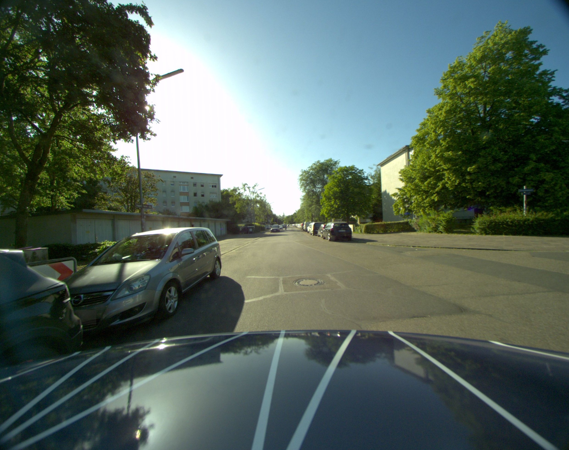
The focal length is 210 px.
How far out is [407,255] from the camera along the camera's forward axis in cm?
948

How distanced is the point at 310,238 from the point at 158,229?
14.7 m

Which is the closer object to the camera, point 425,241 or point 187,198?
point 425,241

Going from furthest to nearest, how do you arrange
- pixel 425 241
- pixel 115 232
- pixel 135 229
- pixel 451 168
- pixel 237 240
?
1. pixel 237 240
2. pixel 451 168
3. pixel 135 229
4. pixel 115 232
5. pixel 425 241

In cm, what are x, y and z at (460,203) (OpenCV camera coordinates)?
(1582, -189, 1898)

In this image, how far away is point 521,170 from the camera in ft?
49.5

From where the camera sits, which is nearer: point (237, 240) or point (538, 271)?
point (538, 271)

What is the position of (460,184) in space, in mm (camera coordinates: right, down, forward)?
(14657, -3366, 17569)

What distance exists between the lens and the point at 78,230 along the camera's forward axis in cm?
1192

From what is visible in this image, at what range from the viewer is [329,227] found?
17346 millimetres

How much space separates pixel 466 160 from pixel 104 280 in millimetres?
23517

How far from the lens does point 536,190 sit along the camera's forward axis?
1597 centimetres

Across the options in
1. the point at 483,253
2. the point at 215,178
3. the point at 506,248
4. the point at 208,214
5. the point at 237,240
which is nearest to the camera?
the point at 483,253

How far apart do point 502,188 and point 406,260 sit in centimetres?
1486

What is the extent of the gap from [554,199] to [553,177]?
1427 mm

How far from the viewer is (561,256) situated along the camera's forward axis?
26.1 feet

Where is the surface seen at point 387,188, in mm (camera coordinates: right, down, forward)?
(18587, -6598, 38248)

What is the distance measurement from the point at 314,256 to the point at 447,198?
15.6 metres

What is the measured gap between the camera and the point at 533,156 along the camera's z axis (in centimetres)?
1471

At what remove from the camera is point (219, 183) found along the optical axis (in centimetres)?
5883

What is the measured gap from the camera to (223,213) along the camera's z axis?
4040cm

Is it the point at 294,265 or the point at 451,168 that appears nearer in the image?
the point at 294,265

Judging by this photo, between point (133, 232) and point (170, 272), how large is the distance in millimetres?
15451
